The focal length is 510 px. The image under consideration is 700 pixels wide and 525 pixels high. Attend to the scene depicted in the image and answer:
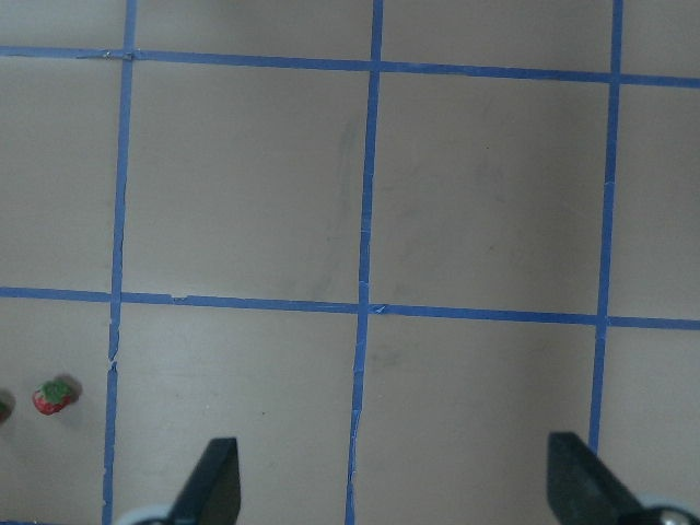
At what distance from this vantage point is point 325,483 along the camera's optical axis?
50.7 cm

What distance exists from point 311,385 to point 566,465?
39.0cm

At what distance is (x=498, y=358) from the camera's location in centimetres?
50.4

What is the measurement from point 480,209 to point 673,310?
217 mm

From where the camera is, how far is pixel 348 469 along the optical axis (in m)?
0.507

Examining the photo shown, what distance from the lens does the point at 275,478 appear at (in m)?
0.507

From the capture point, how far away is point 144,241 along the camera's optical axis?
0.501 metres

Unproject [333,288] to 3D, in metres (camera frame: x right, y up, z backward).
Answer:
(-0.018, -0.024, -0.502)

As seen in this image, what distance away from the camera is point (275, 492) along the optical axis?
507mm

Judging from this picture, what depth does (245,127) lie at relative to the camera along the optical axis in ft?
1.633

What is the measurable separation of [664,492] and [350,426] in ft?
1.060

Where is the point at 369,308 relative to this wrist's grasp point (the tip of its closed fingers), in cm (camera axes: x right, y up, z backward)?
(0.5, 1.4, -34.2)

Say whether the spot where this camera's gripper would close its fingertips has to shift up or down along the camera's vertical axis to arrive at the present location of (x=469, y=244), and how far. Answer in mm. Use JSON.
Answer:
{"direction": "up", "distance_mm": 77}

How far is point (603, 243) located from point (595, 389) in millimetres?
146

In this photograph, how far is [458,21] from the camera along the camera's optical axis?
1.625 feet

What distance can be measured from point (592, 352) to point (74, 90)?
57.3cm

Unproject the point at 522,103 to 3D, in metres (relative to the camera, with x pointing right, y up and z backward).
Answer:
(0.167, 0.158, -0.497)

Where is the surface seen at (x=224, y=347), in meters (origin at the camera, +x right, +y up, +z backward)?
(-0.126, -0.082, -0.504)

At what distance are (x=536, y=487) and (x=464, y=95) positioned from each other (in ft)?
1.299

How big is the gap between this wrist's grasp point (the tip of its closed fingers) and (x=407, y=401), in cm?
35.6

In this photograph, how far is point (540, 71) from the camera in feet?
1.628

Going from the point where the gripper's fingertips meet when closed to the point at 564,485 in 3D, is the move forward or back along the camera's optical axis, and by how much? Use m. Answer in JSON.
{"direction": "back", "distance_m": 0.026}
